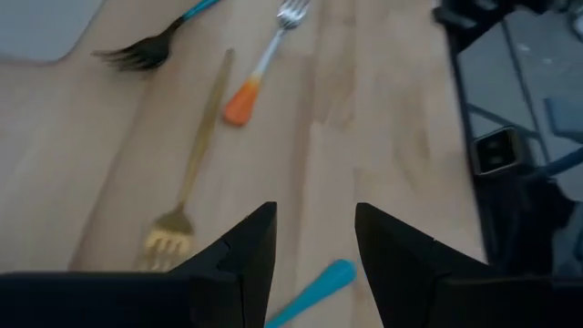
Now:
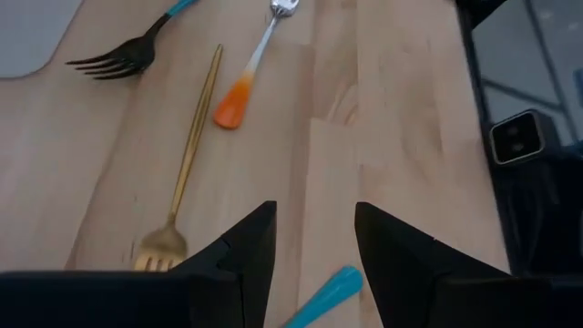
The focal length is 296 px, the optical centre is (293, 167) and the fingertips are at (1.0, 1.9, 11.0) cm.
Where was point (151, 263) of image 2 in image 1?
[160, 244]
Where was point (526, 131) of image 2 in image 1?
[503, 146]
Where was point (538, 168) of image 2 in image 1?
[514, 181]
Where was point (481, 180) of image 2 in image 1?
[463, 189]
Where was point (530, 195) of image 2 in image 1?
[507, 204]
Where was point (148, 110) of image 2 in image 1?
[162, 103]
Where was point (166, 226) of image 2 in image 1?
[175, 211]
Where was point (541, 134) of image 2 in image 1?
[516, 149]
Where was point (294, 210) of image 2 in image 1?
[294, 207]
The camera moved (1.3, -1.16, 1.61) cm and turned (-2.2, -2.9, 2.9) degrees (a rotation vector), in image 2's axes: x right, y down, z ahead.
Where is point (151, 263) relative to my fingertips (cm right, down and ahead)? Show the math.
Same point in image 1: (160, 244)
Lens distortion: small
With the camera's turn undone = (160, 244) rotated by (2.2, 2.9, -2.9) degrees = (182, 237)
Shift in x = 182 − 151 = 31 px
Pixels from centre = 182 − 293 = -111 px
Depth = (focal length × move right − pixels from centre × move ahead) ÷ shift = (296 × 1.3 − (-111) × 1.61) ÷ 31 = (384.8 − (-178.71)) ÷ 31 = 563.51 ÷ 31 = 18.2 cm
Right of the camera = (x − centre x) × depth ÷ focal length = (151 − 293) × 18.2 ÷ 296 = -8.7 cm
Down from the camera = (y − centre y) × depth ÷ focal length = (263 − 167) × 18.2 ÷ 296 = 5.9 cm
Offset = (right, down, depth) − fingertips = (-8.7, 5.9, 18.2) − (1.0, 1.9, 11.0) = (-9.7, 4.0, 7.2) cm
If I closed now, would that point be between the fingertips? no
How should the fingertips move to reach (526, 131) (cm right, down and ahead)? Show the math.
Same point in image 1: (503, 146)
Lens distortion: small
With the camera's turn undone = (503, 146) rotated by (2.2, 2.9, -2.9) degrees = (526, 122)
Shift in y = 122 − 131 = -9 px, too small to triangulate
Estimated depth ≈ 27.2 cm
Right of the camera ≈ 21.7 cm
Down from the camera ≈ -3.3 cm
Offset = (right, down, depth) − fingertips = (21.7, -3.3, 27.2) − (1.0, 1.9, 11.0) = (20.7, -5.2, 16.2) cm
If I closed now, would that point be between the fingertips? no
